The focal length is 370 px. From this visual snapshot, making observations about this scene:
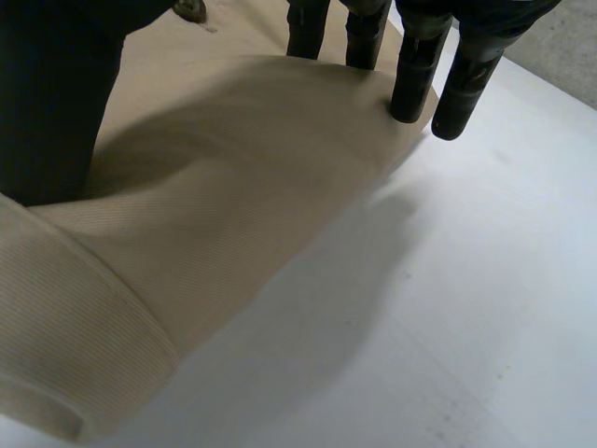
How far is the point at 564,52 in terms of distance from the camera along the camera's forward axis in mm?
494

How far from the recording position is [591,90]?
489 mm

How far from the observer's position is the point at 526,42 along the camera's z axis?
20.41 inches

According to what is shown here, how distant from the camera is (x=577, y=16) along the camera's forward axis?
1.553 ft
